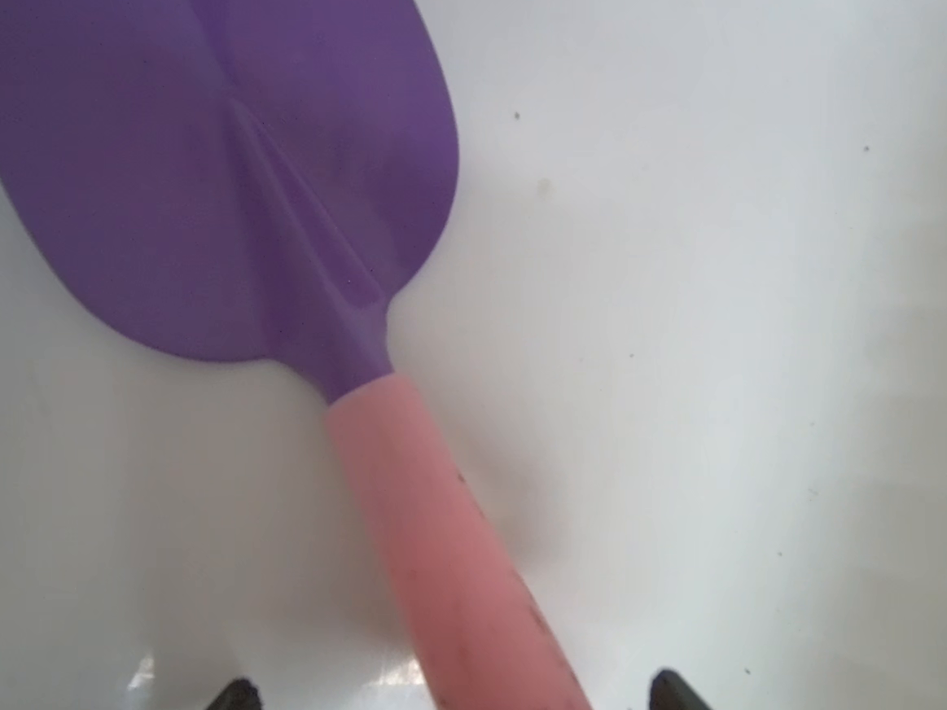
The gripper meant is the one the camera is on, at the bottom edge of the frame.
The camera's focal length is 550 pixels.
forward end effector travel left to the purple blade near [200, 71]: 4.2 centimeters
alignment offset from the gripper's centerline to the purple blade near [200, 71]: left by 4.3 centimeters, up by 9.1 centimeters
